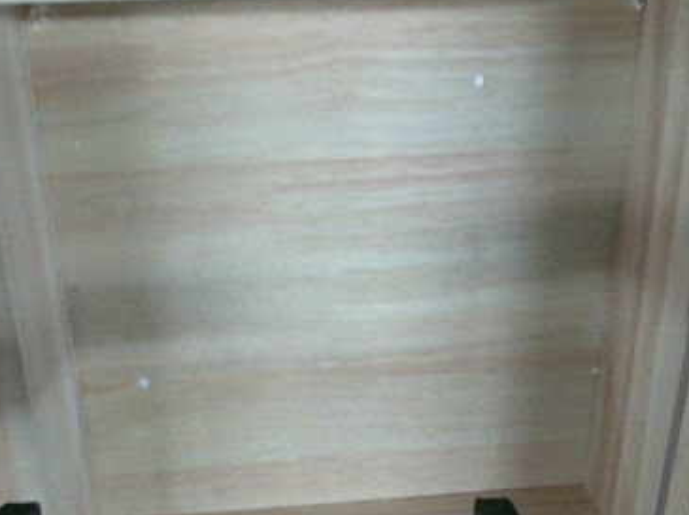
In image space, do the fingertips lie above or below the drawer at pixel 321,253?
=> Below.
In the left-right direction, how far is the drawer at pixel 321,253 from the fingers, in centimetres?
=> Right 2 cm.
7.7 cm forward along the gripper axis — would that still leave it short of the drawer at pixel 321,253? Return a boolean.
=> True
